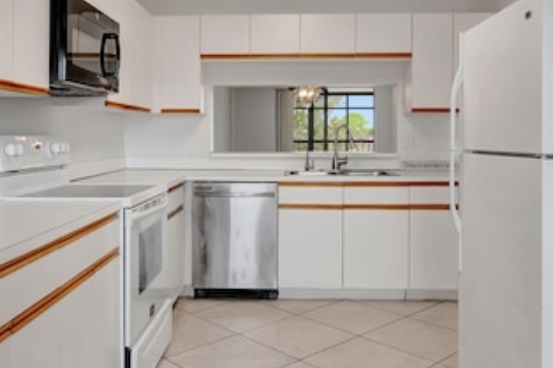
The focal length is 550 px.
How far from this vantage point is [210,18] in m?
4.11

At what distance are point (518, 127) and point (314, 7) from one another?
2.78 metres

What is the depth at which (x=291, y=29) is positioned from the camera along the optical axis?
4.09m

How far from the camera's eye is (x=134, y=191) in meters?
2.66

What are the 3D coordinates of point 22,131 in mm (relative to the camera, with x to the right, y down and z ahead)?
(-1280, -268, 2749)

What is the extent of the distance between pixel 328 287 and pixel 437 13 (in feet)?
7.31

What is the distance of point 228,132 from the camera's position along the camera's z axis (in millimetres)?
4542

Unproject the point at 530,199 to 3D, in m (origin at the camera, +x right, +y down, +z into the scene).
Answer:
(0.85, 0.05, 1.87)

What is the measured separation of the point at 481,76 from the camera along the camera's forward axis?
2284mm

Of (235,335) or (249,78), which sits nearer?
(235,335)

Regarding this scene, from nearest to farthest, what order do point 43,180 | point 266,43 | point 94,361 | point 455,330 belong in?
point 94,361
point 43,180
point 455,330
point 266,43

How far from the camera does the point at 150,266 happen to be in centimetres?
275

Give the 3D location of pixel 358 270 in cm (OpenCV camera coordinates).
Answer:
(57, 60, 392)

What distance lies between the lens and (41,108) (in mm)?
2946

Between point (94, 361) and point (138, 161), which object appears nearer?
point (94, 361)

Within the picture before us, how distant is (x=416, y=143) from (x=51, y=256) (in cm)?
331

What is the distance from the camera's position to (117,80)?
3031 mm

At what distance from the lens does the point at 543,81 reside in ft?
5.81

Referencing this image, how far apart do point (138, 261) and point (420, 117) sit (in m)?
2.72

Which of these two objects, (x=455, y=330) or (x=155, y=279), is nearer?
(x=155, y=279)

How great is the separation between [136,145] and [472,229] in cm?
292

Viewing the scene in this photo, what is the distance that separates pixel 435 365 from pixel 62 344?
6.28ft

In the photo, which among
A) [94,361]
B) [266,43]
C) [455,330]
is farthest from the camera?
[266,43]
